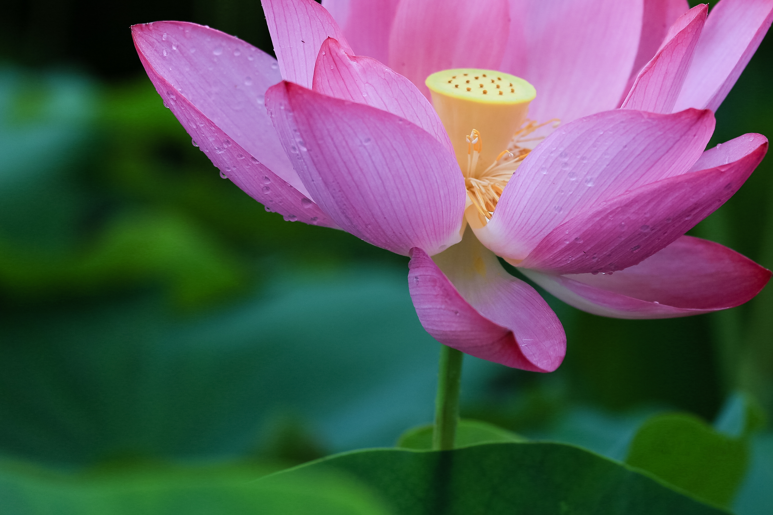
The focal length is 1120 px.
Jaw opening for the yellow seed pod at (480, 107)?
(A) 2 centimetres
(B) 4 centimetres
B
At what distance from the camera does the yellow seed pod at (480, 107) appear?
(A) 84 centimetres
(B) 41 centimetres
B
